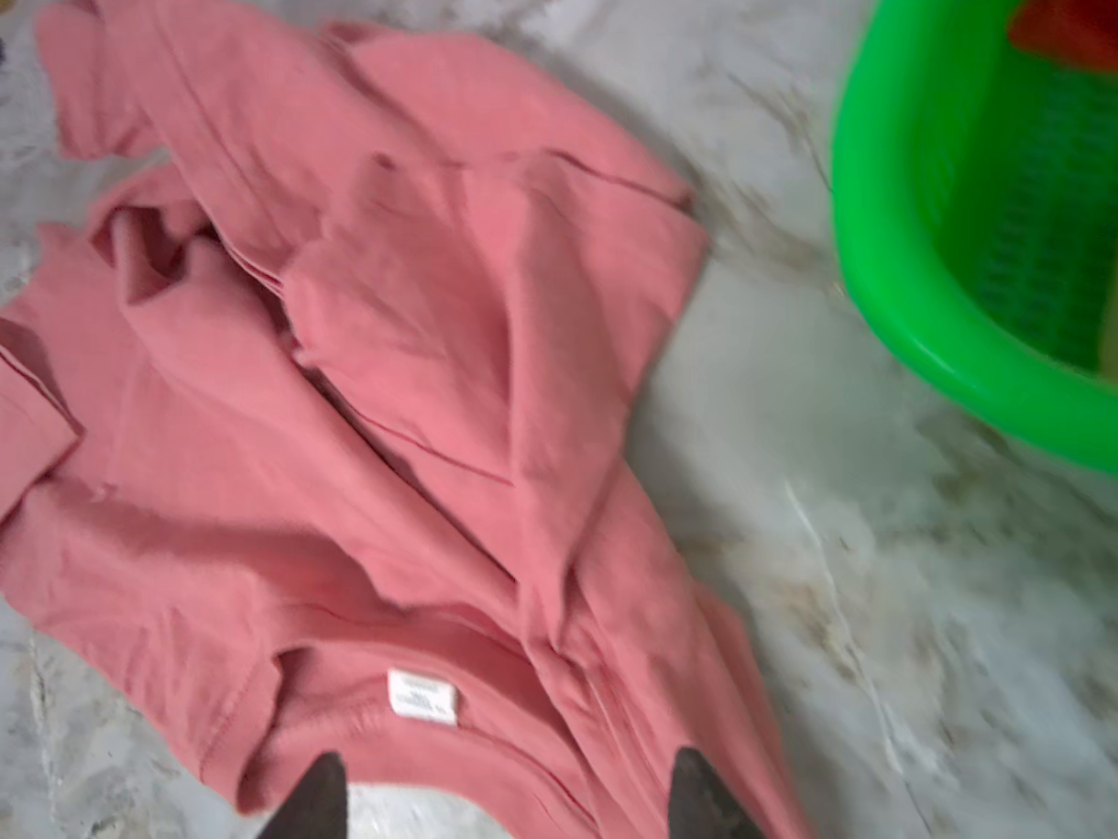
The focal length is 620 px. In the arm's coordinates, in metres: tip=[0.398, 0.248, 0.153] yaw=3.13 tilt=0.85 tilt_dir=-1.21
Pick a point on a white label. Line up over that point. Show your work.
White label: pixel (421, 699)
Going straight down, the gripper lands at: (630, 712)
Gap right in the picture ~ -0.078 m
Gap up in the picture ~ 0.000 m
Picture right, in the arm's axes = (cos(yaw), sin(yaw)) = (cos(3.13), sin(3.13)) = (-1.000, 0.012)
Picture up, in the arm's axes = (-sin(yaw), cos(yaw)) = (-0.012, -1.000)
Move = gap right * picture right + gap up * picture up = -0.078 * (-1.000, 0.012) + 0.000 * (-0.012, -1.000) = (0.078, -0.001) m
Target = tip + move = (0.398, 0.248) + (0.078, -0.001) = (0.476, 0.247) m
Length of the move = sqrt(0.078**2 + (-0.001)**2) = 0.078 m
Already lined up (within 0.02 m)? 0.078 >= 0.02, so no
